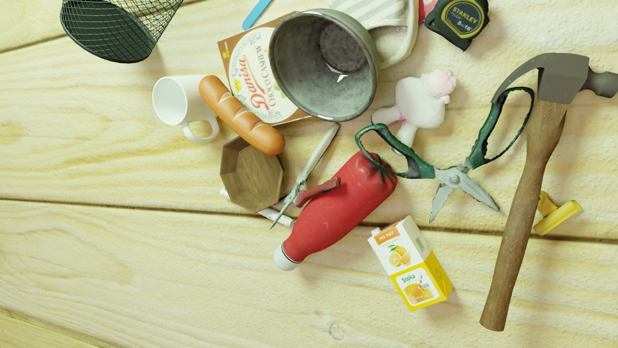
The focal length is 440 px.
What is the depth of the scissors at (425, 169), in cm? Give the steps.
Edges: (355, 142), (533, 95)
True size across the line of sight ≈ 22.5 cm
Apparent size = √((533 - 355)² + (142 - 95)²) = 184 px
Depth = focal length × true size / apparent size = 440 × 22.5 / 184 = 53.8 cm
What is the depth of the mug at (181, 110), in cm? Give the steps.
Edges: (195, 74), (195, 142)
True size across the line of sight ≈ 10.9 cm
Apparent size = 142 - 74 = 68 px
Depth = focal length × true size / apparent size = 440 × 10.9 / 68 = 70.5 cm
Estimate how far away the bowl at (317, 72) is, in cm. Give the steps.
Edges: (326, 8), (326, 120)
True size across the line of sight ≈ 13.9 cm
Apparent size = 120 - 8 = 112 px
Depth = focal length × true size / apparent size = 440 × 13.9 / 112 = 54.6 cm
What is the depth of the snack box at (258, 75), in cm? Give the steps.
Edges: (257, 26), (281, 123)
True size across the line of sight ≈ 14.9 cm
Apparent size = √((281 - 257)² + (123 - 26)²) = 100 px
Depth = focal length × true size / apparent size = 440 × 14.9 / 100 = 65.6 cm
